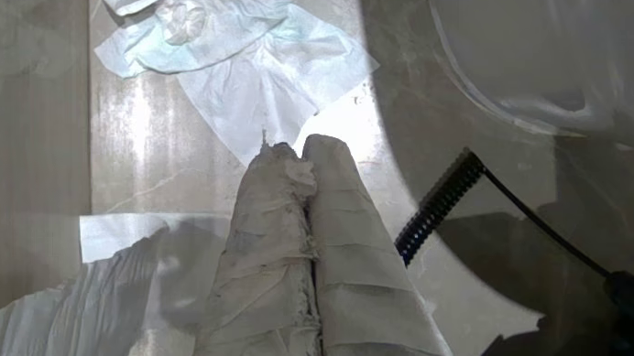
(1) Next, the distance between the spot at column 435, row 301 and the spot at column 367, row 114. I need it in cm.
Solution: 19.5 cm
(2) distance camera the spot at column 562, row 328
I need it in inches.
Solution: 23.9 in
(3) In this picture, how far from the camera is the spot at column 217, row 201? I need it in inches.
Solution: 22.8 in
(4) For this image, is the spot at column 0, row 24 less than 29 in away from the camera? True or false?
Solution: True
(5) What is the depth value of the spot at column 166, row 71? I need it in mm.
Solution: 574 mm
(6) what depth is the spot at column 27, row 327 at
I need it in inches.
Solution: 7.7 in
